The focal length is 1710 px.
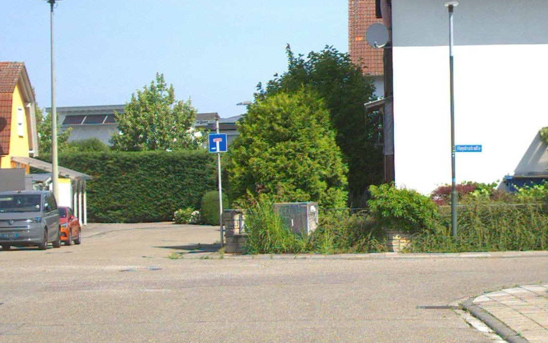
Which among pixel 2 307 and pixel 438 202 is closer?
pixel 2 307

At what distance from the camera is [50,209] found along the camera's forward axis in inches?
2114

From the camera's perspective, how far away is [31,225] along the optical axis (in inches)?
2110

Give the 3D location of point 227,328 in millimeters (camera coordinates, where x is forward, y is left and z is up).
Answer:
(17371, 471, -1586)

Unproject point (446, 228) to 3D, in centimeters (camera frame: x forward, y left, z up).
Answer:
(3558, -360, -118)

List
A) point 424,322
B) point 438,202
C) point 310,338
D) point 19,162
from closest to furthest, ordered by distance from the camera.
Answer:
1. point 310,338
2. point 424,322
3. point 438,202
4. point 19,162

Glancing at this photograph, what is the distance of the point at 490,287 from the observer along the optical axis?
2352 cm

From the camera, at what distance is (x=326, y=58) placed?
166ft

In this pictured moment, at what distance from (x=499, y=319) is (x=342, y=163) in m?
24.9

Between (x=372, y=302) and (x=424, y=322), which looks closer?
(x=424, y=322)

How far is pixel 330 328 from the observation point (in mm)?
17299

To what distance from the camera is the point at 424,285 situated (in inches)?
938

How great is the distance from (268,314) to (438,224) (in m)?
16.7

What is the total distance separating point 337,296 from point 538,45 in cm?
2202

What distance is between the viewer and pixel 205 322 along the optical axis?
1805 cm

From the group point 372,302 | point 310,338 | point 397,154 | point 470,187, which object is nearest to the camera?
point 310,338

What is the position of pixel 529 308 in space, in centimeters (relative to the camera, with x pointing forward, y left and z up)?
(1918, -289, -153)

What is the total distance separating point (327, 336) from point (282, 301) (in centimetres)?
467

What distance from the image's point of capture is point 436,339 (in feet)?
52.2

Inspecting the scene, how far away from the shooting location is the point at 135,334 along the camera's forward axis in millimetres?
16933

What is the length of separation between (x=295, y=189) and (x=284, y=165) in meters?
0.71

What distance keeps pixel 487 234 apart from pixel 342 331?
19043mm

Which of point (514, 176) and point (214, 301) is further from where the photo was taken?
point (514, 176)
